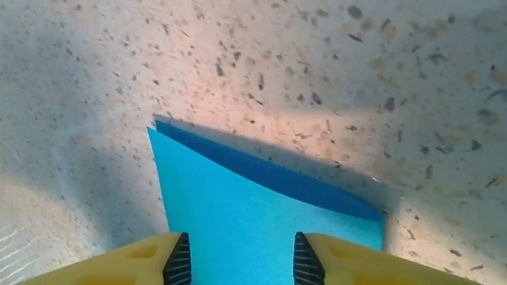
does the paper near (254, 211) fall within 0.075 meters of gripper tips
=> Yes
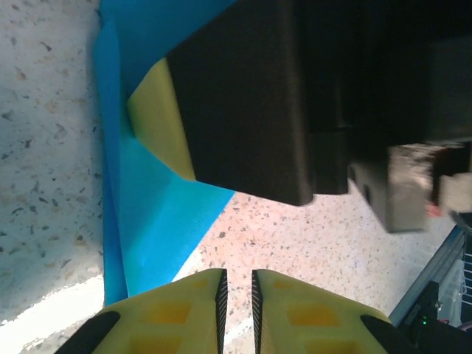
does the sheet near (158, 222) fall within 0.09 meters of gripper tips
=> Yes
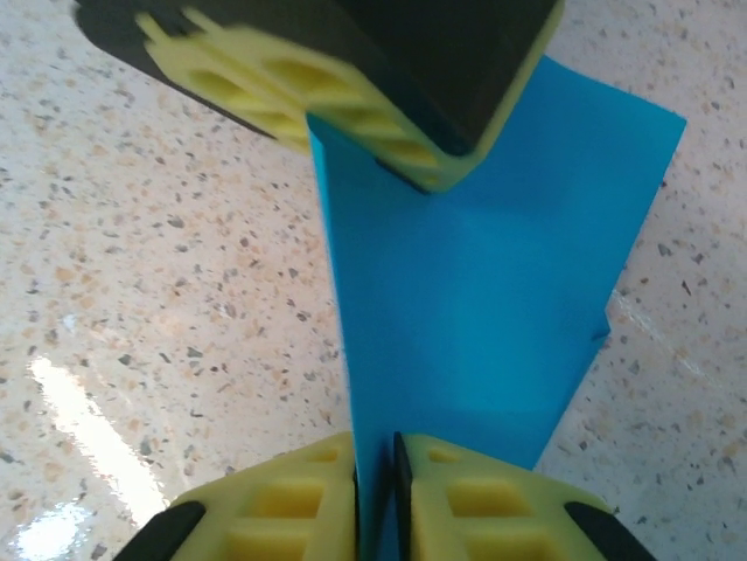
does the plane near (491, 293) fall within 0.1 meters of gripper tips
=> Yes
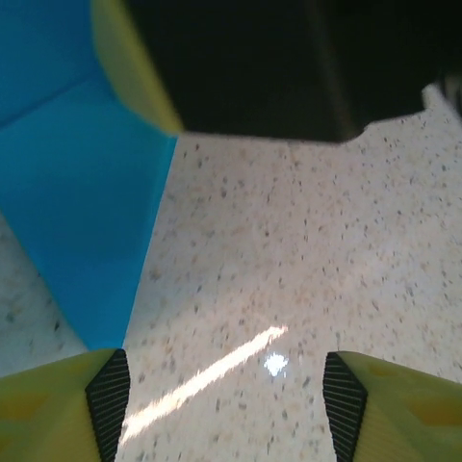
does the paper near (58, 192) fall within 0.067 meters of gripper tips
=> No
